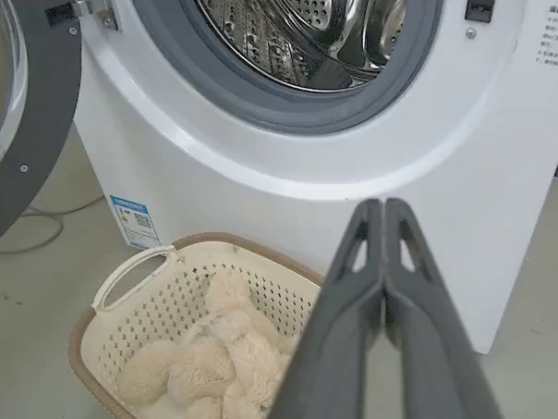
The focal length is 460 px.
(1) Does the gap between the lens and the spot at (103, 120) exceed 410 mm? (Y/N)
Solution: Y
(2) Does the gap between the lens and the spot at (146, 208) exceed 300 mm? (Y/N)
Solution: Y
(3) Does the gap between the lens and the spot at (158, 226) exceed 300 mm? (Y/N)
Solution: Y
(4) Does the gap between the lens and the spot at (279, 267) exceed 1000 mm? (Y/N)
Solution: N
